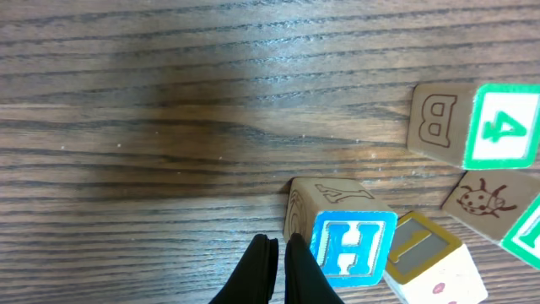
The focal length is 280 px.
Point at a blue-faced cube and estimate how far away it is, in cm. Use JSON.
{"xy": [343, 222], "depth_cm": 9.2}
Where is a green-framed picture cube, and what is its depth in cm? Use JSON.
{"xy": [492, 203], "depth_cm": 11.3}
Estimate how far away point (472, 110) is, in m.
0.090
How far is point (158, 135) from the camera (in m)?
0.103
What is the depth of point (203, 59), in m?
0.100
